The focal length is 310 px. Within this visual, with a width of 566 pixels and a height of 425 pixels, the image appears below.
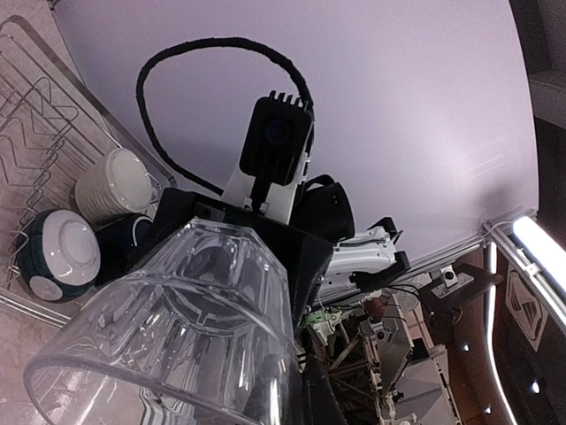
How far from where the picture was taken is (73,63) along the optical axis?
1.602ft

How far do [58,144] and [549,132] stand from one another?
10.359ft

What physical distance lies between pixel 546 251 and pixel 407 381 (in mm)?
3408

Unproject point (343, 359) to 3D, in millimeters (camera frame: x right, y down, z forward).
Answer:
(720, 1761, 3458)

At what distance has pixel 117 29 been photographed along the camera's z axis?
52.1 centimetres

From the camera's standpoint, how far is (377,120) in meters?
0.620

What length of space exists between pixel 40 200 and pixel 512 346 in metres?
5.011

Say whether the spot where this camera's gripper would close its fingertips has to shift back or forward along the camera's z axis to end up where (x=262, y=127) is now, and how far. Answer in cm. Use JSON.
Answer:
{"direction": "forward", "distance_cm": 8.3}

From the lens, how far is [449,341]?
162.99 inches

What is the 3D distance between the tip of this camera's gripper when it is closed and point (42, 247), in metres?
0.305

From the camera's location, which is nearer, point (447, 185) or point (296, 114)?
point (296, 114)

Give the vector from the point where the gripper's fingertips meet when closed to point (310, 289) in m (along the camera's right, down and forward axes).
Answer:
(0.014, -0.007, 0.080)

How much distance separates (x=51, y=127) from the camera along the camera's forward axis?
0.393 m

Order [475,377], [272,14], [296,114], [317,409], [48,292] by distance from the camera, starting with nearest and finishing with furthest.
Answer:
[317,409], [296,114], [48,292], [272,14], [475,377]

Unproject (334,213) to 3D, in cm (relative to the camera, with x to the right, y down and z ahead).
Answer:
(4.6, 0.1, 28.0)

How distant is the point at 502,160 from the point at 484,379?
490.7 cm

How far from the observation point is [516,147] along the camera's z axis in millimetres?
634

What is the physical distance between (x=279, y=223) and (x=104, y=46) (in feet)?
2.091

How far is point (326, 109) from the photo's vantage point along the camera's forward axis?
0.612 m

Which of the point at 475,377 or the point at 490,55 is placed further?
the point at 475,377

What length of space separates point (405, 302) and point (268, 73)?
80.9 cm

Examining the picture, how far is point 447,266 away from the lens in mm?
789

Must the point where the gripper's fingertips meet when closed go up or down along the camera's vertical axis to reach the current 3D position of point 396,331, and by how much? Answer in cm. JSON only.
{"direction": "down", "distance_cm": 31.6}

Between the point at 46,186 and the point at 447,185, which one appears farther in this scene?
the point at 447,185

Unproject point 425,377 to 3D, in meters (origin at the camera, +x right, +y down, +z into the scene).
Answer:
(1.692, 1.960, 3.114)

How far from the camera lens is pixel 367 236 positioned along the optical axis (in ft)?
1.446

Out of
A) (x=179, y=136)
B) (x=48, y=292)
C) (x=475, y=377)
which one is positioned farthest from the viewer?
(x=475, y=377)
